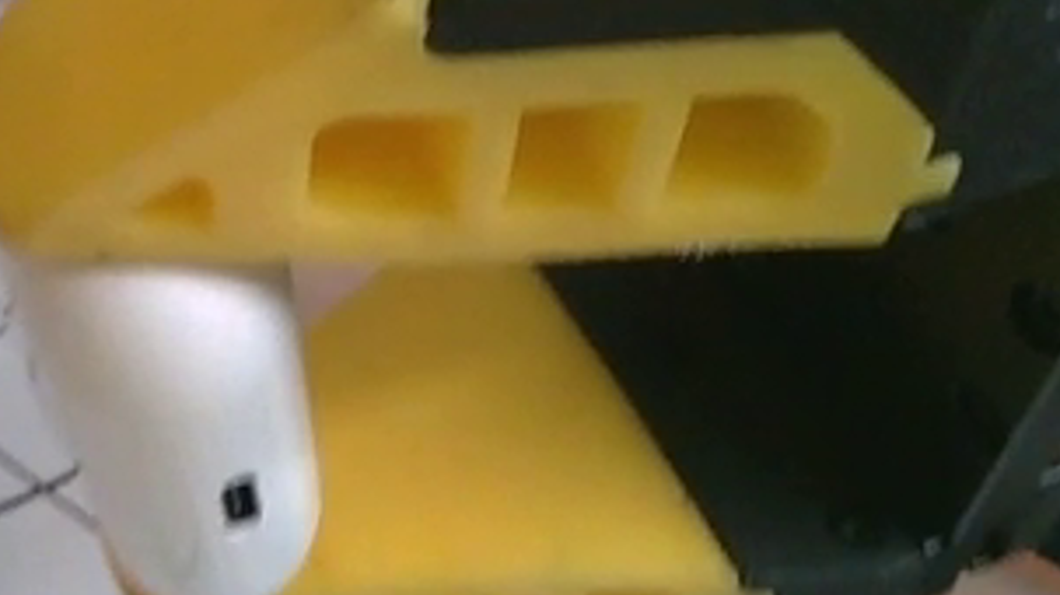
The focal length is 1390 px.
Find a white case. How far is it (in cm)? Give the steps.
Pixel: (173, 432)
Endpoints: (72, 447), (308, 413)
Apparent size = sqrt((308 - 72)**2 + (447 - 413)**2) = 238 px
Actual size ~ 1.9 cm
Distance = focal length * actual size / apparent size = 1390 * 1.9 / 238 = 11.1 cm
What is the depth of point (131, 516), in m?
0.118
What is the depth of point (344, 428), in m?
0.148
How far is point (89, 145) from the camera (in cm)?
9.5
